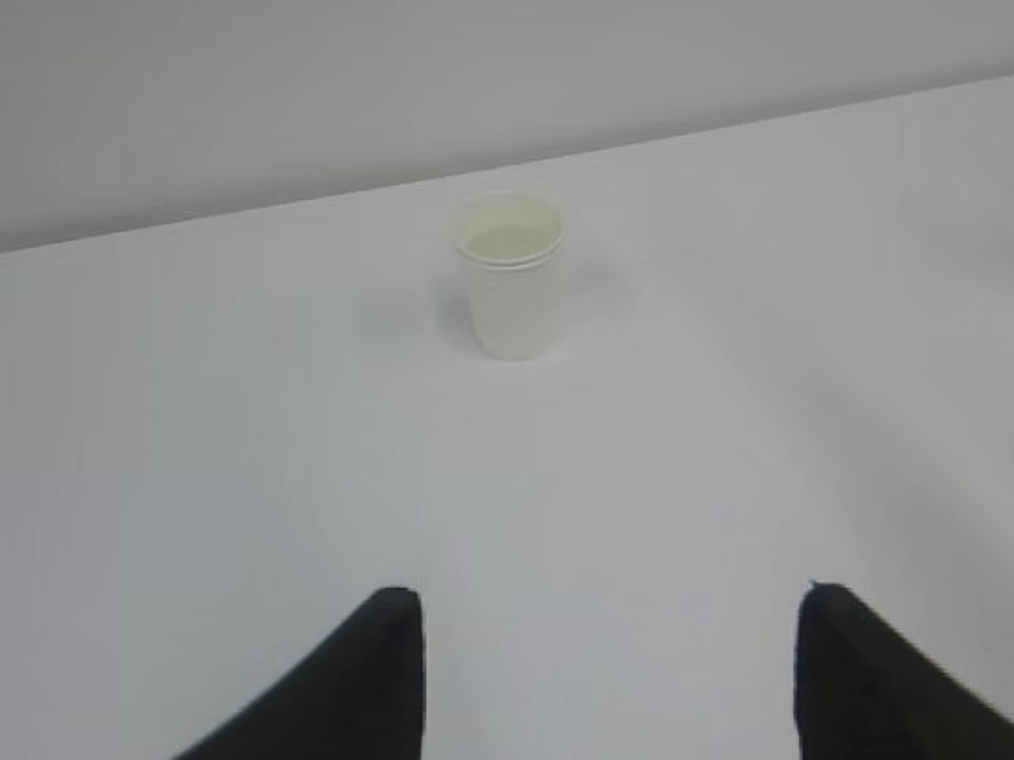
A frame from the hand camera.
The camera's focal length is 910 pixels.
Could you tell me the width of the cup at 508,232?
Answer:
0.056 m.
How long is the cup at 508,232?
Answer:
0.101 m.
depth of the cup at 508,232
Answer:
0.559 m.
